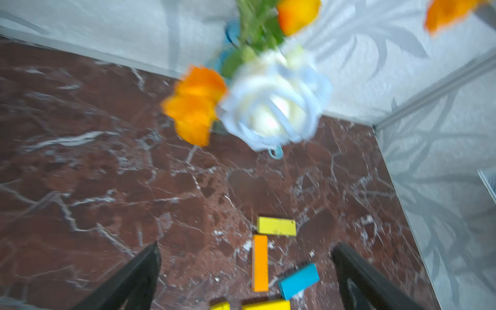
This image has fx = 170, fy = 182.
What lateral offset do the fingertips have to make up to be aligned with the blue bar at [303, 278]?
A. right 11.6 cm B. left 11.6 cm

A

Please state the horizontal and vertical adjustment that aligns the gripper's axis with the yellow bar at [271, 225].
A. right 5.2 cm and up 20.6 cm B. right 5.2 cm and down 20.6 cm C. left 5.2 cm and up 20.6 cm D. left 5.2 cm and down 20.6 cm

B

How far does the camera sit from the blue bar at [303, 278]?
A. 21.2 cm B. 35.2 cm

B

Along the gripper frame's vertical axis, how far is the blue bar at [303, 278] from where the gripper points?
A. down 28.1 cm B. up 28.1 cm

A

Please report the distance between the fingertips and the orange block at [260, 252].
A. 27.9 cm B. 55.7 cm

A

